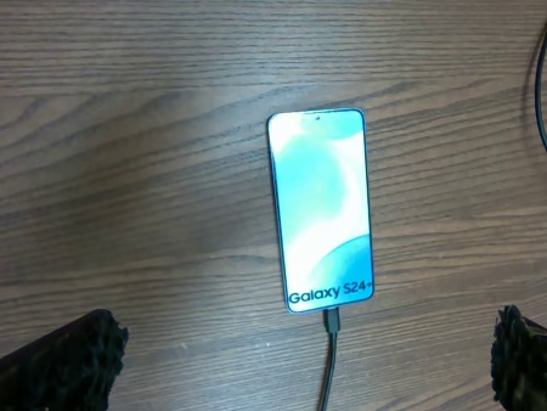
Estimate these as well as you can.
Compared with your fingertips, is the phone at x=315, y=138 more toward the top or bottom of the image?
The phone at x=315, y=138 is closer to the top edge than the fingertips.

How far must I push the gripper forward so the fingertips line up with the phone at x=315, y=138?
The phone at x=315, y=138: 21.7 cm.

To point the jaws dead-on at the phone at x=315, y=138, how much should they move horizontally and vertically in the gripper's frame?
Move 0.3 cm right and 2.3 cm down.

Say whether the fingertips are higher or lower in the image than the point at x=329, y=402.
In the image, the fingertips appear higher than the point at x=329, y=402.

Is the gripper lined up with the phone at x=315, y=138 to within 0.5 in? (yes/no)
no

